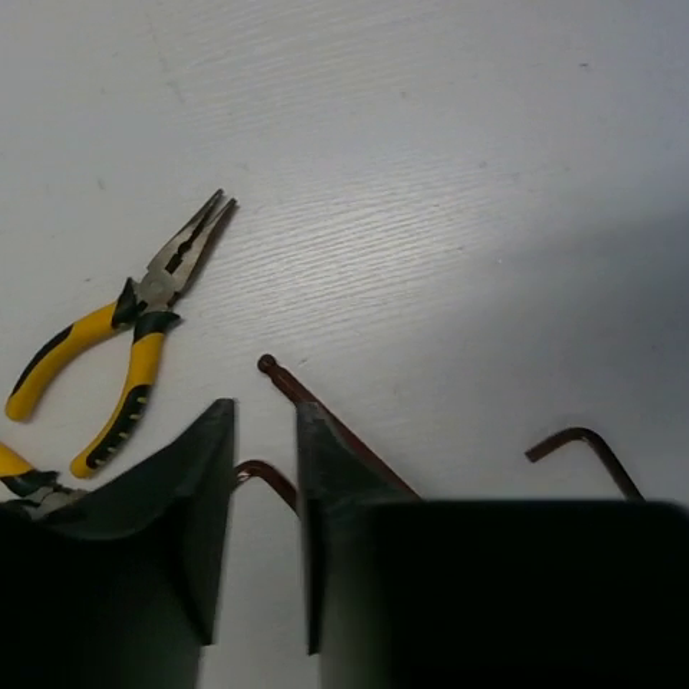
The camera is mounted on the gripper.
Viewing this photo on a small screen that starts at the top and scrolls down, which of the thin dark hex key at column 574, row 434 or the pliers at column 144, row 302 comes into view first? the pliers
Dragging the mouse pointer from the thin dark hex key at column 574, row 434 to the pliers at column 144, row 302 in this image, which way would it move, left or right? left
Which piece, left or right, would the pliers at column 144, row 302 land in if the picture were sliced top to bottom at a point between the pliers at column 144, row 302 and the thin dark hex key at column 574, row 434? left
